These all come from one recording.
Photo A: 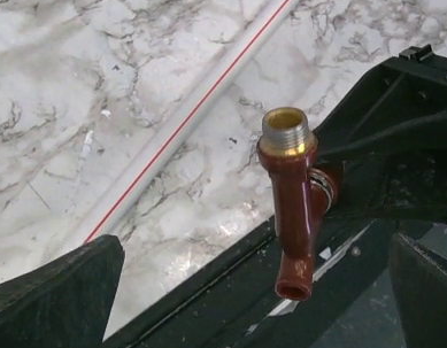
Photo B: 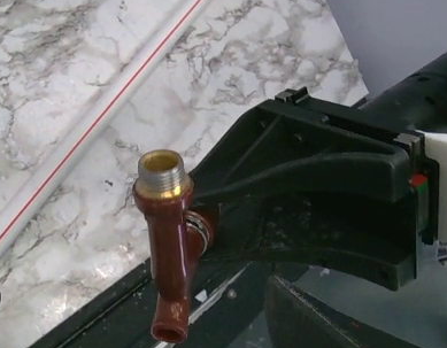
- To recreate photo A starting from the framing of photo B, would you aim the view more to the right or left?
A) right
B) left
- B
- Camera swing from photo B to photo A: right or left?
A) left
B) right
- A
